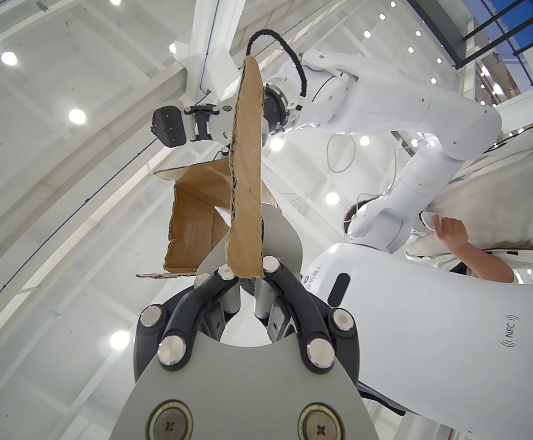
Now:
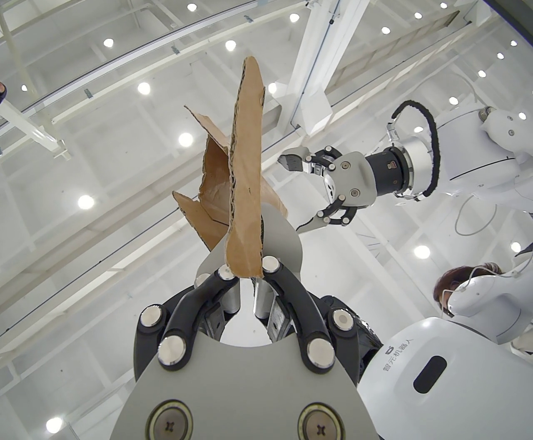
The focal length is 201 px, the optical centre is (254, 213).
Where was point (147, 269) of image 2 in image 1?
[68, 280]
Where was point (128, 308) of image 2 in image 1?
[60, 326]
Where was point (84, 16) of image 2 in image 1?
out of view
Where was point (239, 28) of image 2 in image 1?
out of view
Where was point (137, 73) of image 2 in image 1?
out of view
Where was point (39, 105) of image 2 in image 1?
out of view
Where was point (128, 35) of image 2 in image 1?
out of view
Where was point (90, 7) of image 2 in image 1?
out of view
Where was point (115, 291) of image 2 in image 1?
[36, 313]
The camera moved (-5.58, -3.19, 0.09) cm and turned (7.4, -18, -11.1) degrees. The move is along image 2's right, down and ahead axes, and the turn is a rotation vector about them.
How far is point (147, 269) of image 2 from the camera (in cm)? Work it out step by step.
Match in image 1: (68, 280)
Lens distortion: small
With the camera's turn undone = (68, 280) rotated by (-7.4, 18, 11.1) degrees = (148, 267)
Disparity in y = 267 - 269 = -2 px, too small to triangulate
Depth ≈ 381.0 cm
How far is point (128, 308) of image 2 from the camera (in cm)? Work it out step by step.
Match in image 1: (60, 326)
Lens distortion: too large to triangulate
Depth ≈ 373.7 cm
